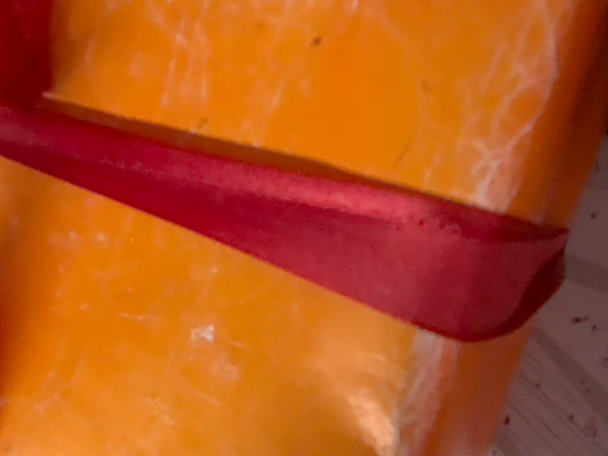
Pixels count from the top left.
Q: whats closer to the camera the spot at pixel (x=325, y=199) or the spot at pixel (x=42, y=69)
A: spot at pixel (x=325, y=199)
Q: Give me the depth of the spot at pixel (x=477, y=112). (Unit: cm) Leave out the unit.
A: 7.9
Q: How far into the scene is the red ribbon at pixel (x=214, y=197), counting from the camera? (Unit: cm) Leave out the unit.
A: 8.8
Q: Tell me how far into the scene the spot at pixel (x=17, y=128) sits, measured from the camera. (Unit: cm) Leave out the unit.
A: 9.9
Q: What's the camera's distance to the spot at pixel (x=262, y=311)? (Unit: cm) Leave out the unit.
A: 8.7
